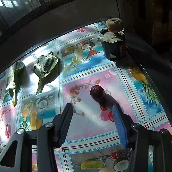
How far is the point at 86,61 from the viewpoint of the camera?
249 mm

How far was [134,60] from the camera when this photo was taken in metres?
0.199

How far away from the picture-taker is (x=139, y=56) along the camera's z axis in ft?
0.631

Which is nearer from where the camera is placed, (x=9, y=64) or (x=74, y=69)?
(x=74, y=69)

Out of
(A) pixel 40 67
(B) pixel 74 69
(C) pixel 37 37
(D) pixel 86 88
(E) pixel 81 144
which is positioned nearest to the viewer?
(E) pixel 81 144

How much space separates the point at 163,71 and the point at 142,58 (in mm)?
56

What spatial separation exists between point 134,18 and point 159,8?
408mm

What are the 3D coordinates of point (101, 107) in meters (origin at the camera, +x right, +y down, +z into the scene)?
(0.027, 0.037, 0.172)

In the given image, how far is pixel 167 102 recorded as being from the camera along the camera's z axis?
0.123 metres

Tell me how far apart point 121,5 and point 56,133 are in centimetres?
127.1

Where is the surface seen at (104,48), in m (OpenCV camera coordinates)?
(0.040, -0.083, 0.211)

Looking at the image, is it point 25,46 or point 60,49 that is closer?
point 60,49

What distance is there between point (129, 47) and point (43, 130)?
0.237 m

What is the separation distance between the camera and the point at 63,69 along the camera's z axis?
0.261 meters

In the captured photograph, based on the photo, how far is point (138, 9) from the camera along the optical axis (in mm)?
769

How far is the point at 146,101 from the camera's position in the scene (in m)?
0.148

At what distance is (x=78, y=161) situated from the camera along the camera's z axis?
12.9cm

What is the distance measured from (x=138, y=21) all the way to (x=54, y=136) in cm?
135.0

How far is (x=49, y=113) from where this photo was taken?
0.197m

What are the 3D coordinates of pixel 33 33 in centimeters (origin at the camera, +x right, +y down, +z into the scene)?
(-60.0, -57.5, 90.3)

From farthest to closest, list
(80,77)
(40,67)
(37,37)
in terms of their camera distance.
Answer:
(37,37) > (40,67) > (80,77)

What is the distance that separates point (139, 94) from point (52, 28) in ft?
3.597
